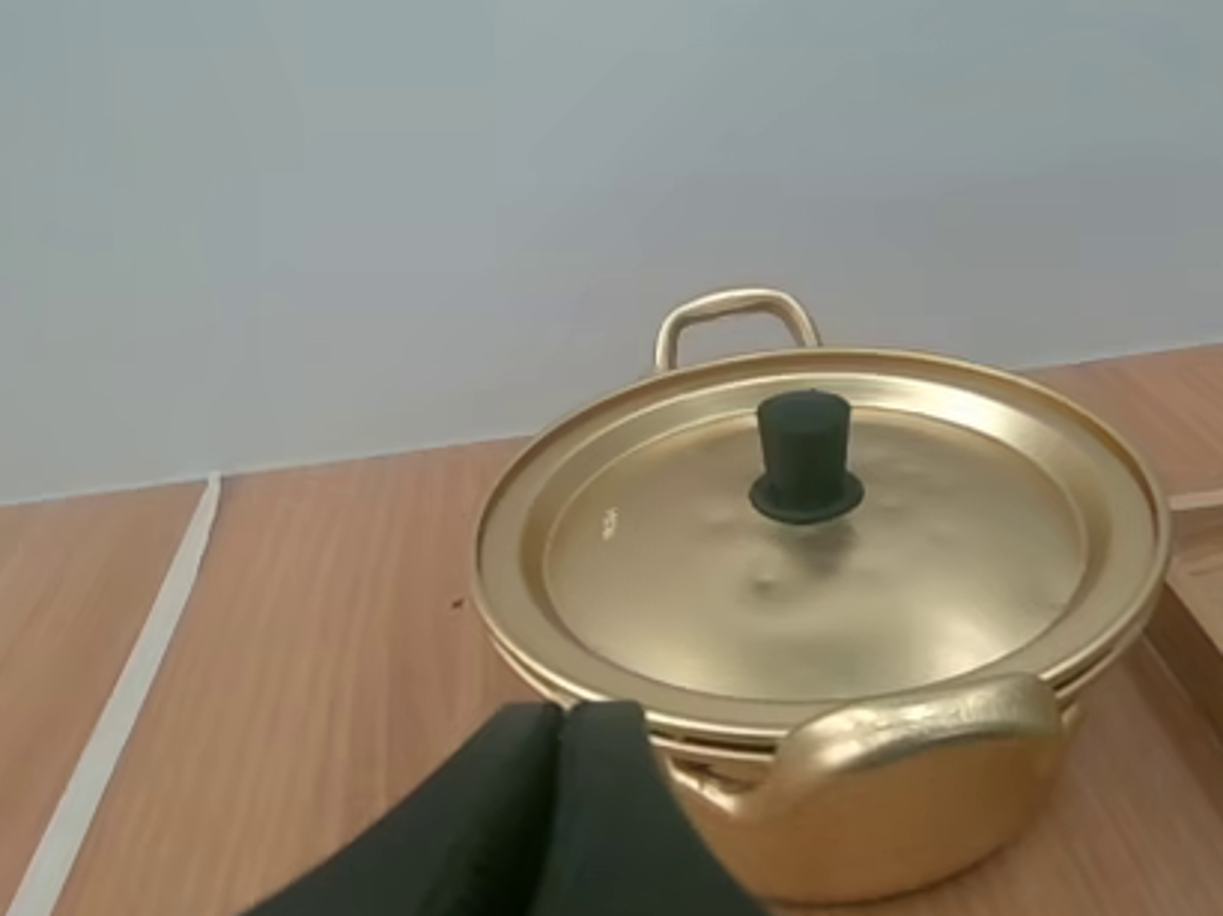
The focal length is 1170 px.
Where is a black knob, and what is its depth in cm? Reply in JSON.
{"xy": [803, 455], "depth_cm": 27.3}
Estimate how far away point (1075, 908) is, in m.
0.271
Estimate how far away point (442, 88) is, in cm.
42.5
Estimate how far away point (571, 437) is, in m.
0.335
